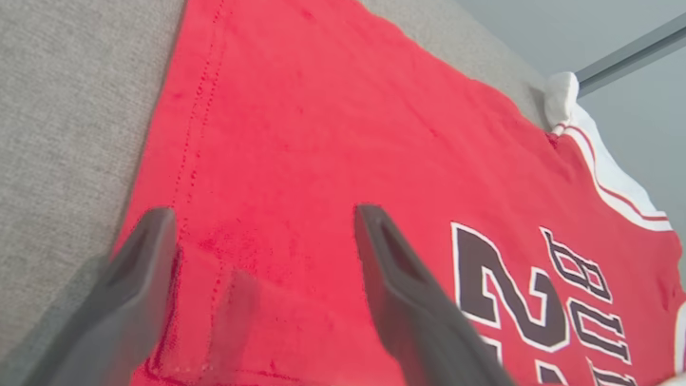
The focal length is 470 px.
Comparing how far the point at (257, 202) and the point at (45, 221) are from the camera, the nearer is the point at (45, 221).
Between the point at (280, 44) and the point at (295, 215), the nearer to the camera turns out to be the point at (295, 215).
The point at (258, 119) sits 6.7 inches from the camera.
